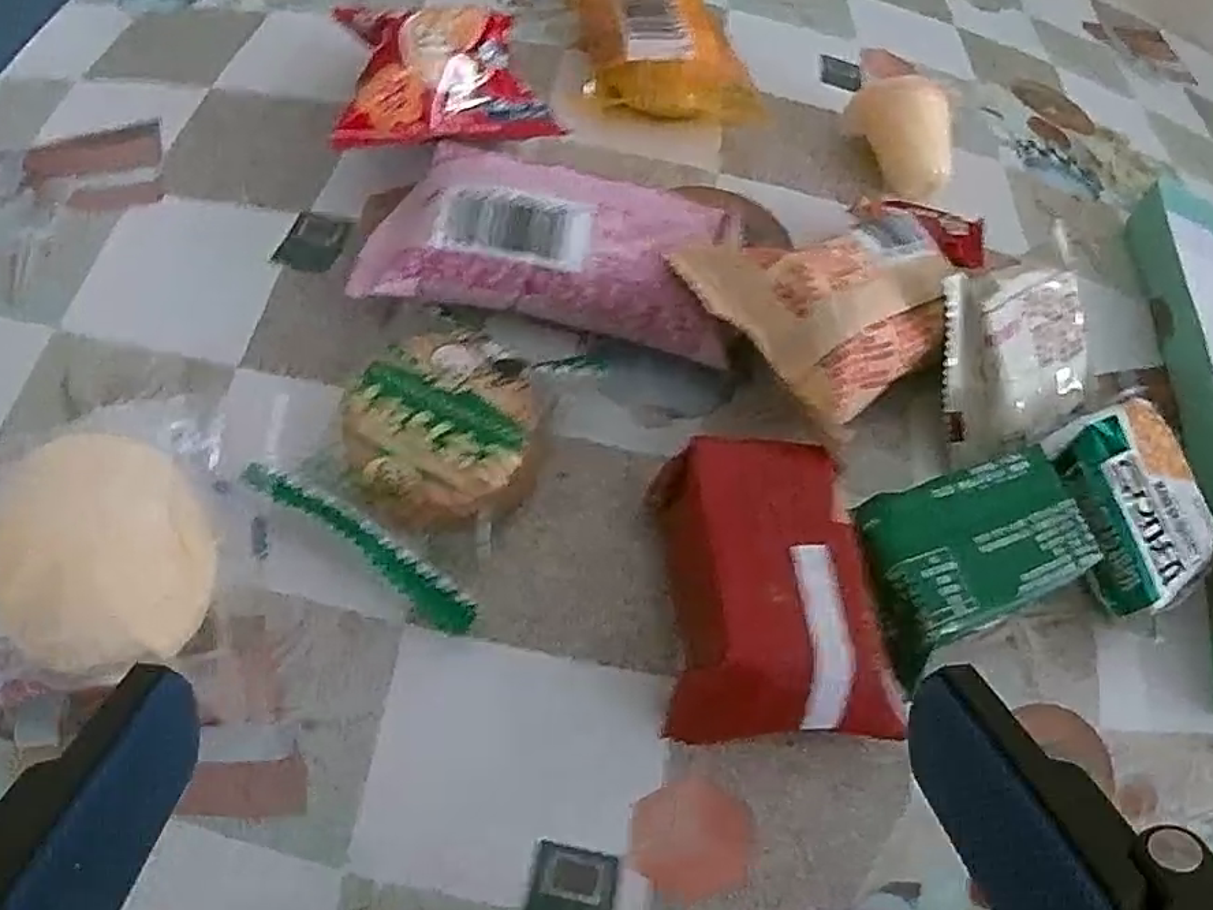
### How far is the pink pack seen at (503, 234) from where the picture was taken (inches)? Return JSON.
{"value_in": 8.5}

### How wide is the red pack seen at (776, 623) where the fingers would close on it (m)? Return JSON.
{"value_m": 0.046}

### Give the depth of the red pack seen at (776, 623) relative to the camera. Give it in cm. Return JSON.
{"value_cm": 17.5}

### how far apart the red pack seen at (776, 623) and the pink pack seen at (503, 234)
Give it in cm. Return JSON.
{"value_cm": 11.9}

